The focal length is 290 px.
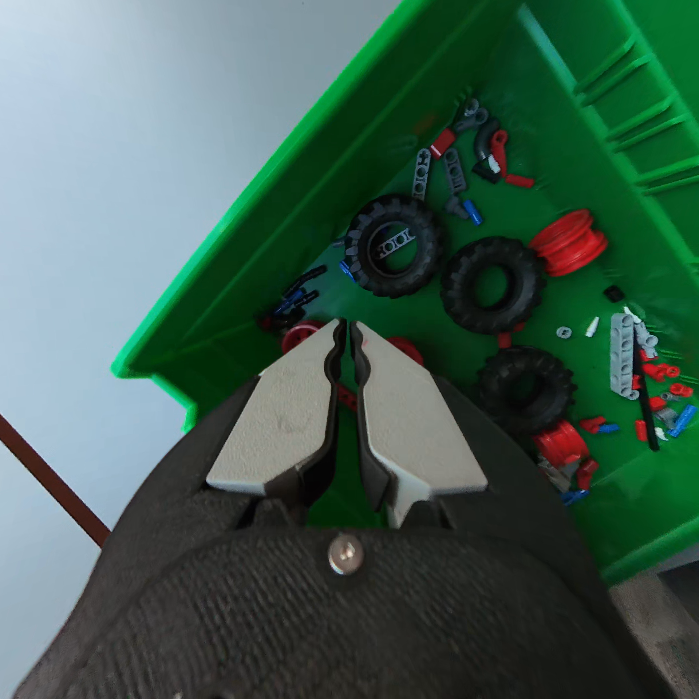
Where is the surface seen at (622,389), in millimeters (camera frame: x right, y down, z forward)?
(180, 26, 193)

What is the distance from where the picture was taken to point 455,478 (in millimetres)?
66

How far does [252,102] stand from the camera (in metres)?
0.171

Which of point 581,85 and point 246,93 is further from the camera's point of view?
point 246,93

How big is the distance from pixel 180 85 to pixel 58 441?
276 millimetres

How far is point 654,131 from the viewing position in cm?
10.6

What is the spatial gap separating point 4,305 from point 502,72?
343 millimetres

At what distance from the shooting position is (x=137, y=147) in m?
0.181

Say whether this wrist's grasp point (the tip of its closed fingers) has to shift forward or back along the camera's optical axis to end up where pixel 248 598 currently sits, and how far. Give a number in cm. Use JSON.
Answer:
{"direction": "back", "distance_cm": 10.7}

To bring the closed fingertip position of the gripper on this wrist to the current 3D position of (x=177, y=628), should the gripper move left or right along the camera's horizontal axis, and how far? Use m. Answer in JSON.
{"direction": "left", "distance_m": 0.024}

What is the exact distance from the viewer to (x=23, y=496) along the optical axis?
25.5cm

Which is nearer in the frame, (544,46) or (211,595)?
(211,595)

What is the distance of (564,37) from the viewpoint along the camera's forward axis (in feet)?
0.358

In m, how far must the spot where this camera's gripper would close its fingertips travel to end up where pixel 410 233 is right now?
0.071

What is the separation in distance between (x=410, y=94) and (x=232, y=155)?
121 millimetres

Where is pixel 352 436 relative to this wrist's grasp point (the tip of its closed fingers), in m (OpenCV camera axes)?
(0.003, 0.073, 0.044)

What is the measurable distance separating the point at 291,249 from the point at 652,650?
2123 mm

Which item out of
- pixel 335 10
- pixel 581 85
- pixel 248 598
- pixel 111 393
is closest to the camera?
pixel 248 598

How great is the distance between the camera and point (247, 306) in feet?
0.524

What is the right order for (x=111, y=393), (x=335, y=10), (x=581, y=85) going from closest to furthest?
(x=581, y=85) < (x=335, y=10) < (x=111, y=393)

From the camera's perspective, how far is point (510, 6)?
0.109 m

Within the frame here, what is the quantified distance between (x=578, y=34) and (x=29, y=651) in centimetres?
63.4

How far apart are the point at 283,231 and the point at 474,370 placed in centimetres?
15.4

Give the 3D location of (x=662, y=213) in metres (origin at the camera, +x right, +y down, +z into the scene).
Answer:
(0.137, -0.060, 0.128)

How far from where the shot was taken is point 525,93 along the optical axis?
13.6 centimetres

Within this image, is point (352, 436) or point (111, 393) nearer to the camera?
point (352, 436)

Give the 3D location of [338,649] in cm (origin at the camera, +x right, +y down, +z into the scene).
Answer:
(-0.2, 4.1, 4.0)
